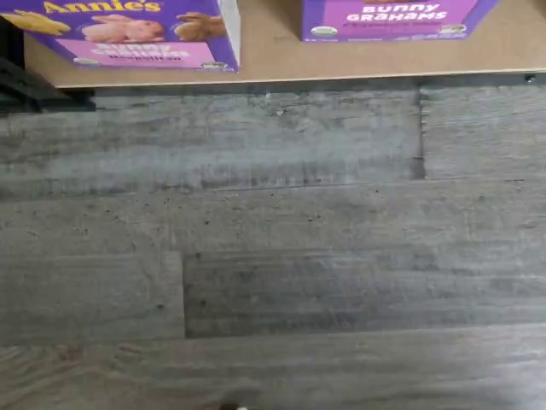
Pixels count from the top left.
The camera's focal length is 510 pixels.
What distance is the shelf board seen at column 282, row 50 from the camera at? Roughly is fine. Write numbers in words.
Forty-four centimetres.
For this image, determine the depth of the spot at pixel column 514, row 170. Roughly is fine. Write numbers in words.
Fifty centimetres.
Distance of the spot at pixel column 375, row 257 from the lens? Roughly is fine. Write numbers in words.
Fifty centimetres.
